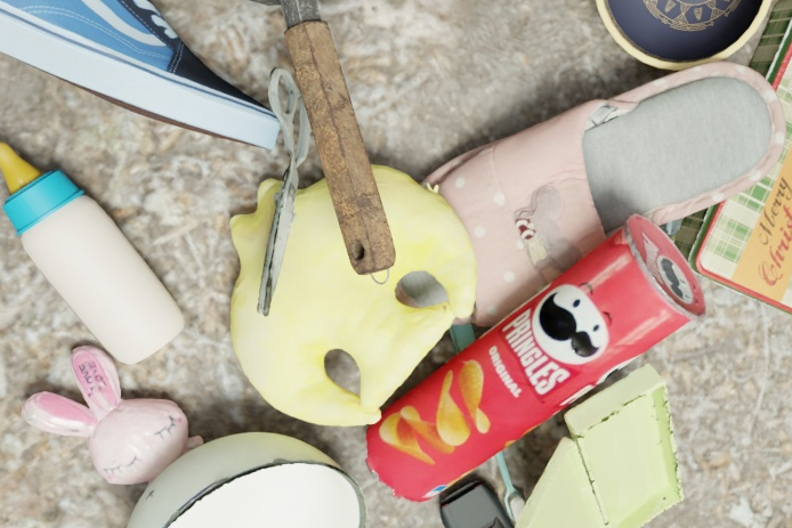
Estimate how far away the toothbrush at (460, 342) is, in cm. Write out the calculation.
Opposite edges: (459, 323), (517, 518)
Actual span across the line of sight ~ 14.3 cm
Apparent span = sqrt((517 - 459)**2 + (518 - 323)**2) = 203 px
Focal length ~ 1050 px
Distance = focal length * actual span / apparent span = 1050 * 14.3 / 203 = 74.0 cm
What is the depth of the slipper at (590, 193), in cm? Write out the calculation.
Opposite edges: (471, 245), (769, 85)
Actual span across the line of sight ~ 21.3 cm
Apparent span = sqrt((769 - 471)**2 + (245 - 85)**2) = 338 px
Distance = focal length * actual span / apparent span = 1050 * 21.3 / 338 = 66.2 cm
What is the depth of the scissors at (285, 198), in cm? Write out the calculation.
Opposite edges: (280, 66), (268, 315)
Actual span across the line of sight ~ 14.8 cm
Apparent span = sqrt((280 - 268)**2 + (315 - 66)**2) = 249 px
Distance = focal length * actual span / apparent span = 1050 * 14.8 / 249 = 62.4 cm
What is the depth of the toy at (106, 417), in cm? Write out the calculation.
Opposite edges: (72, 348), (201, 444)
Actual span across the line of sight ~ 10.0 cm
Apparent span = sqrt((201 - 72)**2 + (444 - 348)**2) = 161 px
Distance = focal length * actual span / apparent span = 1050 * 10.0 / 161 = 65.2 cm
